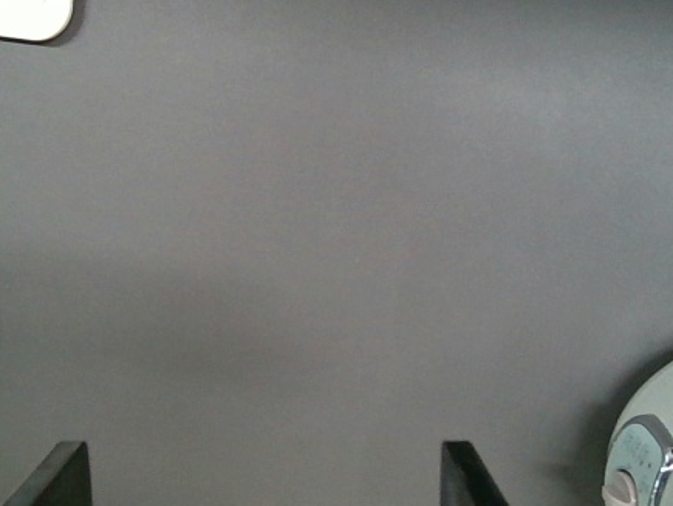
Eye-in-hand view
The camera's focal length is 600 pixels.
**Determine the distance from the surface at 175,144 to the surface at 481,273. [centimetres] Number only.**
30.3

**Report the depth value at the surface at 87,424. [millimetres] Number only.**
604

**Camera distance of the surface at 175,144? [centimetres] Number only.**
54.7

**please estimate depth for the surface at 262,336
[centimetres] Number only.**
57.3

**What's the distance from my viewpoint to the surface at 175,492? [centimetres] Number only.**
60.9

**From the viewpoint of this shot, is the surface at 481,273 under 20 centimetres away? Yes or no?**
No

